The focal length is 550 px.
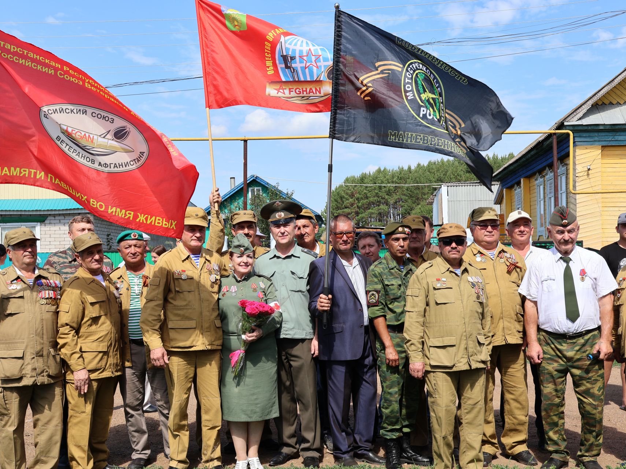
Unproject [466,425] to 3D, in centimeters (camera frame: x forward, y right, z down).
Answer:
(473, 131, 164)

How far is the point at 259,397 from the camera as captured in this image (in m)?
4.98

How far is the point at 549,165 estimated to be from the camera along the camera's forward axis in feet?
62.5

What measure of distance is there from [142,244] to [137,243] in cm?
9

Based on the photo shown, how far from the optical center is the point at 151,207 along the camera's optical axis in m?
4.74

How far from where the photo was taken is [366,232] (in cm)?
613

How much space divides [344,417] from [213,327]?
153 centimetres

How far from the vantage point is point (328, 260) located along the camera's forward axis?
4.91 meters

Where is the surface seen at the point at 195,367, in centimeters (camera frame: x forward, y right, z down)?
(508, -107, 122)

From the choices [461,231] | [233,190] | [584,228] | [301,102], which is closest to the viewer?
[461,231]

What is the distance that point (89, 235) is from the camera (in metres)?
5.04

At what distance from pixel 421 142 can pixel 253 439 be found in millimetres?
3109

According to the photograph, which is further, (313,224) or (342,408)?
(313,224)

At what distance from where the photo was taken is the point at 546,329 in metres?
5.08

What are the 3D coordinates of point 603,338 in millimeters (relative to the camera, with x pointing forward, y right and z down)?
(4968, 2613, 931)

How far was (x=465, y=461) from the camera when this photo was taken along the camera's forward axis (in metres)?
4.69

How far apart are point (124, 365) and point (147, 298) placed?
781 mm

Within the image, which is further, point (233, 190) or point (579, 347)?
point (233, 190)

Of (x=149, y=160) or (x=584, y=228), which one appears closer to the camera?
(x=149, y=160)

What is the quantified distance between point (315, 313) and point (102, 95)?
2750 millimetres

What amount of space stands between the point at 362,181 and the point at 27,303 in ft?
238

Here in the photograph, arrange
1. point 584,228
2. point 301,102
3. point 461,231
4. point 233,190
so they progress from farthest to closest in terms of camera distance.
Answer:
point 233,190 → point 584,228 → point 301,102 → point 461,231

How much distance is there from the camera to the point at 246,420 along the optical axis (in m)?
4.90
